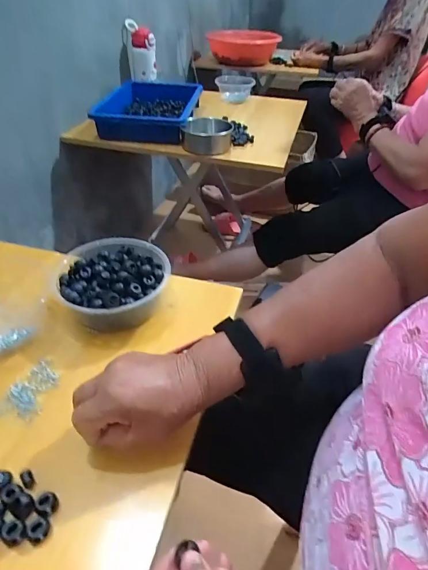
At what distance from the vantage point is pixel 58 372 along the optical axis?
0.418 metres

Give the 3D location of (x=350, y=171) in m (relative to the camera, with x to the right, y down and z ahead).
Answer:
(0.424, -0.353, 1.164)

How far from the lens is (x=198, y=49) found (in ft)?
5.404

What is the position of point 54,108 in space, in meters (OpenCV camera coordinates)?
(-0.526, -0.581, 1.235)

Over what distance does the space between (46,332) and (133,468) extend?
0.653 feet

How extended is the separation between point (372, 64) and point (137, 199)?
1.205 meters

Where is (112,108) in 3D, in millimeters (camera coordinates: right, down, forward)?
(-296, -514, 1092)

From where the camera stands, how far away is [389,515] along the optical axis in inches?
7.60

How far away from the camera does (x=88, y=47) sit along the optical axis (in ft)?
3.582

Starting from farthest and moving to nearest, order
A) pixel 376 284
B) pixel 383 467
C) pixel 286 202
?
pixel 286 202 > pixel 376 284 > pixel 383 467

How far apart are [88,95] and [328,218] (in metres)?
0.838

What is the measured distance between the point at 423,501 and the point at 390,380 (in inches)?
2.38

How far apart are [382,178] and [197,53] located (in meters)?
1.179

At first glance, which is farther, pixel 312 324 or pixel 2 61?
pixel 2 61

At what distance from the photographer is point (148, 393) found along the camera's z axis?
319 millimetres

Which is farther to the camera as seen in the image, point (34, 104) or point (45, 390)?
point (34, 104)

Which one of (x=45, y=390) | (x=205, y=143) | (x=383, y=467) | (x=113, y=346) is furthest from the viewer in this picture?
(x=205, y=143)

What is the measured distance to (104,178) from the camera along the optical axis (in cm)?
137.8

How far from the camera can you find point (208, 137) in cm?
86.9

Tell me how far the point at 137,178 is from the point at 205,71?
0.656 m

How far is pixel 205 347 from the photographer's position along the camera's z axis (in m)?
0.349

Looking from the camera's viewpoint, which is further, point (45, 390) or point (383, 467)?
point (45, 390)

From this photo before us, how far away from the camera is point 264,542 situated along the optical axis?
70.9 cm
